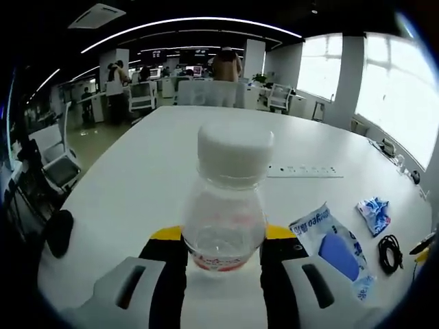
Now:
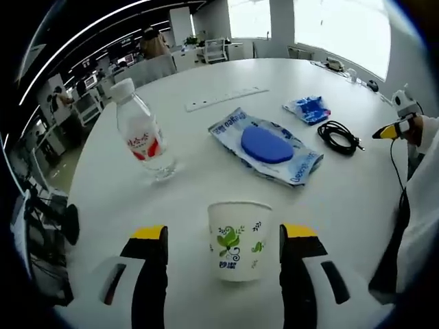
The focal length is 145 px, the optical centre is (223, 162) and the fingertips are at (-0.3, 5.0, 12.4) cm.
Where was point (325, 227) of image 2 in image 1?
out of view
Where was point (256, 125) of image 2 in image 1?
[335, 230]
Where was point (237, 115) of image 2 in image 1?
[322, 213]
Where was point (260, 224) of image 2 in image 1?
out of view
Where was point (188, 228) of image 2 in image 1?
out of view
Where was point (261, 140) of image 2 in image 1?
[337, 255]
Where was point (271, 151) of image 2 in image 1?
[342, 269]
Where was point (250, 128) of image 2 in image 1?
[331, 235]
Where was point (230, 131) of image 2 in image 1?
[311, 233]
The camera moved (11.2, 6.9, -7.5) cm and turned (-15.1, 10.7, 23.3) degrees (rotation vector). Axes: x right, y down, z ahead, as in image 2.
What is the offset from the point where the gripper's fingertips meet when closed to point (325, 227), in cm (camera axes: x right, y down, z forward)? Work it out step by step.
Match in image 1: out of view, so can't triangulate
Depth ≈ 16.0 cm
Right of the camera ≈ 15.1 cm
Down from the camera ≈ 9.6 cm
Offset = (right, down, depth) - fingertips = (15.1, 9.6, 16.0) - (-0.3, 5.0, 12.4) = (15.4, 4.6, 3.6) cm
Is that point where the fingertips would close? no
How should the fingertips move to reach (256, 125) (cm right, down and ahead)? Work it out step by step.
Match in image 1: (335, 230)
Lens distortion: too large to triangulate
Depth ≈ 30.4 cm
Right of the camera ≈ 7.0 cm
Down from the camera ≈ -8.3 cm
Offset = (right, down, depth) - fingertips = (7.0, -8.3, 30.4) - (-0.3, 5.0, 12.4) = (7.3, -13.3, 18.0) cm
Is that point where the fingertips would close? no
